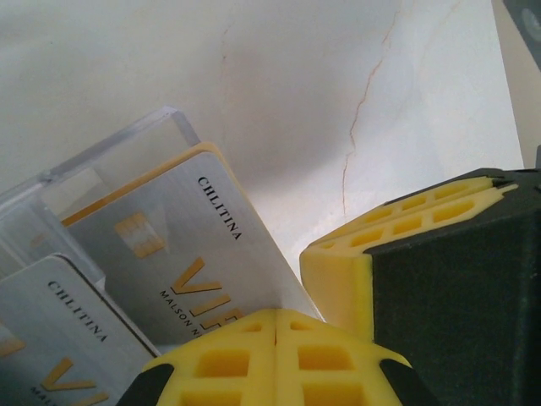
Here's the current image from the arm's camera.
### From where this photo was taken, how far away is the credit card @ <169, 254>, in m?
0.079 meters

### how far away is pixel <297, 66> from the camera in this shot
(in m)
0.179 meters

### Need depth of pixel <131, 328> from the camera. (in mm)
78 millimeters

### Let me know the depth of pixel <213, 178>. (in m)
0.076 meters

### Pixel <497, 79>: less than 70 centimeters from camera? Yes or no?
yes

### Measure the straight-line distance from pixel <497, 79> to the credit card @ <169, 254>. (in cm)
40.3 centimeters

